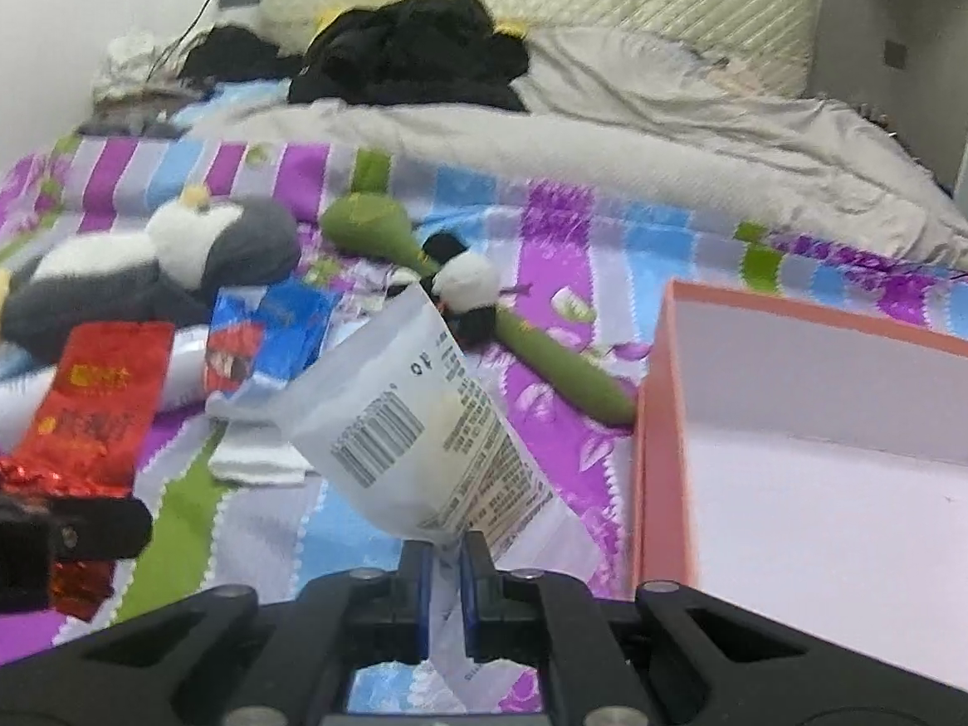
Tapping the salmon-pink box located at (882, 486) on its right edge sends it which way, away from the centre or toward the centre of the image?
toward the centre

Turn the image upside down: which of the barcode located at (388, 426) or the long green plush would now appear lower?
the long green plush

